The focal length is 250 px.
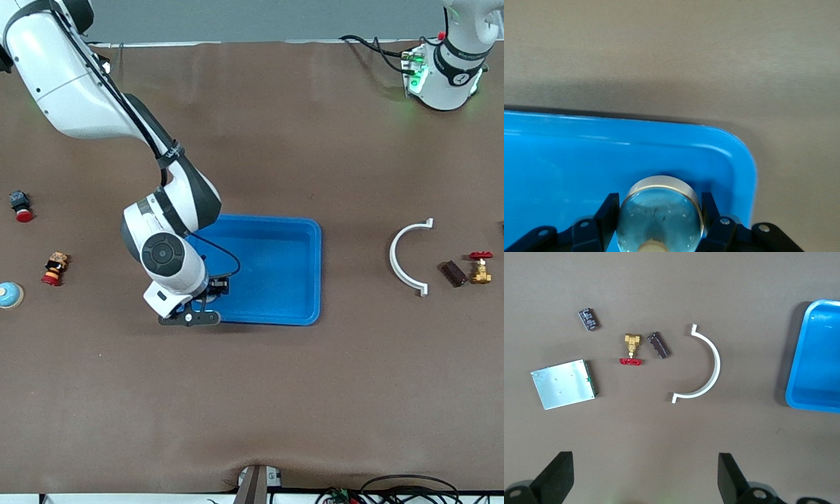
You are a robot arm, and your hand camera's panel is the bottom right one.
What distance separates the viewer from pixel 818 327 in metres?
0.608

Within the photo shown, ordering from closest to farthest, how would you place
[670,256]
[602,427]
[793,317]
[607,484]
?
1. [670,256]
2. [793,317]
3. [602,427]
4. [607,484]

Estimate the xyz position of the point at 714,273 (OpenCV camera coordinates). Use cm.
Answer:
(9.7, -24.0, 56.4)

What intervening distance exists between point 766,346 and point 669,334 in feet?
0.791

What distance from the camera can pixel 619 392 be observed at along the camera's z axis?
62.2 centimetres

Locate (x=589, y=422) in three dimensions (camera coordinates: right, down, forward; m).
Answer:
(-0.217, 0.117, 0.638)

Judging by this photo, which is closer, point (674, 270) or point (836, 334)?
point (674, 270)

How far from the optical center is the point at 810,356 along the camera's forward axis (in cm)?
62.5

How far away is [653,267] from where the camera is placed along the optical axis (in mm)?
554

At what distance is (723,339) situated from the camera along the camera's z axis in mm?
603

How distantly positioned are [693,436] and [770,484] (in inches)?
10.66

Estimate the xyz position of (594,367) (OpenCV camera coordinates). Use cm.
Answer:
(-19.3, -2.5, 60.4)

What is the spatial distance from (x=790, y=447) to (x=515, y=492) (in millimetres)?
715

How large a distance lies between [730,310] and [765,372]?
7.09 inches

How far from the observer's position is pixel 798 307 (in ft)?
1.946

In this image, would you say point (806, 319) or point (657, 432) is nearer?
point (806, 319)

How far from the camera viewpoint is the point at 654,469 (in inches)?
26.84

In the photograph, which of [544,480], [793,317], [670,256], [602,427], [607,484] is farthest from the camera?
[607,484]

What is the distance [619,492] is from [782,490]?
46.6 centimetres

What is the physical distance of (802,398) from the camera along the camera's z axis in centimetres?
64.5

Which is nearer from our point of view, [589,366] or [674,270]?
[674,270]

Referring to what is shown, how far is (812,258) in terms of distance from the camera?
56.8 cm

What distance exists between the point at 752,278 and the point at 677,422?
394mm
